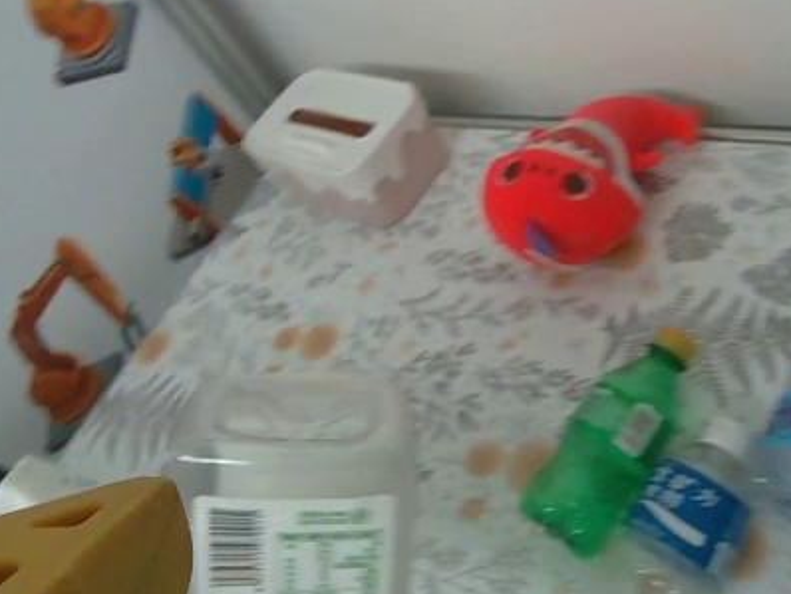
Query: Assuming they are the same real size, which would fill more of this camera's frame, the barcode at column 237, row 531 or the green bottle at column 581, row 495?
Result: the barcode
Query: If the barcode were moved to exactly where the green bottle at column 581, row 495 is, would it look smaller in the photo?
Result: yes
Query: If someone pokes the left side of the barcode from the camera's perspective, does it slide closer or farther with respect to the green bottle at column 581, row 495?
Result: closer
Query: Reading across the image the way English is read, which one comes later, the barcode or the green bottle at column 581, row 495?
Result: the green bottle
